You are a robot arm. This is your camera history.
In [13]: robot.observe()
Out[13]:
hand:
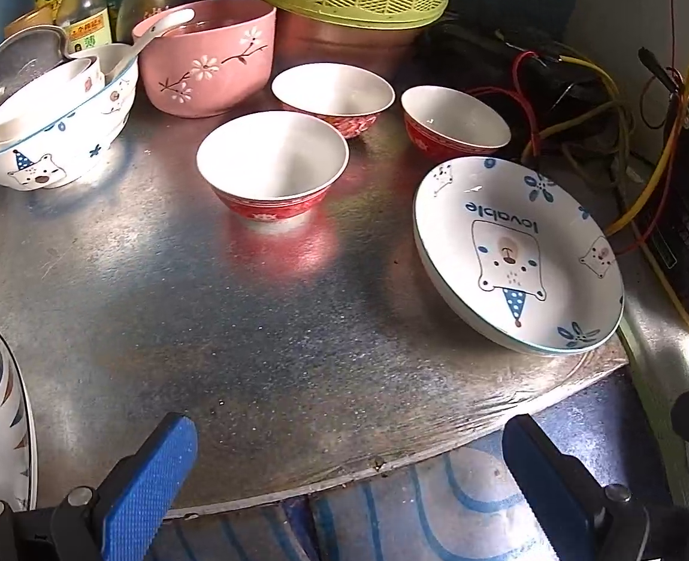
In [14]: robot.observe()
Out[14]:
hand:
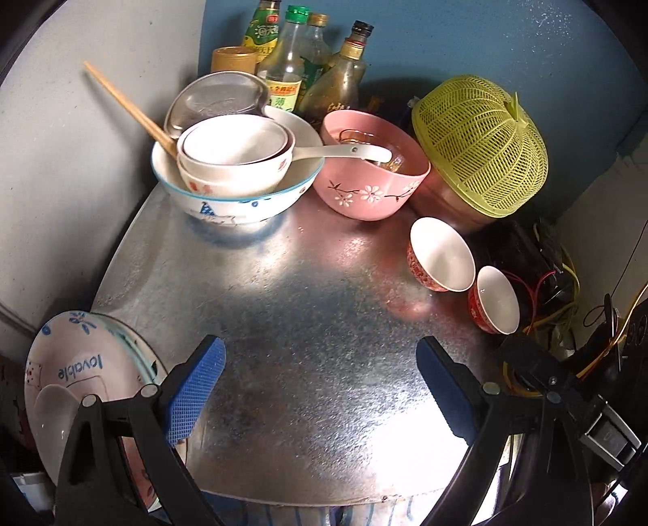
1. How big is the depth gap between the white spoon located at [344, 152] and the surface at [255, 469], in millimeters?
62 mm
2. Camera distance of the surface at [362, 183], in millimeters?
269 mm
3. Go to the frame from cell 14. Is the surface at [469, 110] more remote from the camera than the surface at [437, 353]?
Yes
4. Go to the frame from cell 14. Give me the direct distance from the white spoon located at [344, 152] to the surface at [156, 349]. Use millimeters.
272 mm
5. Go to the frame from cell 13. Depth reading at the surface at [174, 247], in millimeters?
252 mm
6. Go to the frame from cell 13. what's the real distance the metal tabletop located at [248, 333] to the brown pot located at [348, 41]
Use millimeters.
320 mm
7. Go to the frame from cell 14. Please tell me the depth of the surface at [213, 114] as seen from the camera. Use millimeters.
238 mm
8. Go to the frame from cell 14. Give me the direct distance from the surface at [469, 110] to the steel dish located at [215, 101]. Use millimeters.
307 mm
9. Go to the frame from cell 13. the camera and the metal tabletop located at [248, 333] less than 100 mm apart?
No
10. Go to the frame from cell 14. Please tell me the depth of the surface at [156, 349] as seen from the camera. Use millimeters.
195 mm
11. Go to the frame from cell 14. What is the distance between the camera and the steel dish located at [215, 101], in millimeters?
226 mm
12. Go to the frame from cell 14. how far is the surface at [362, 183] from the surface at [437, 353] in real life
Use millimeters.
221 mm
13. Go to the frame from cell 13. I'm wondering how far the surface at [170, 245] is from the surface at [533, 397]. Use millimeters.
281 mm
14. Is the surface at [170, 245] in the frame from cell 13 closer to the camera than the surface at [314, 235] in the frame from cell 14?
Yes
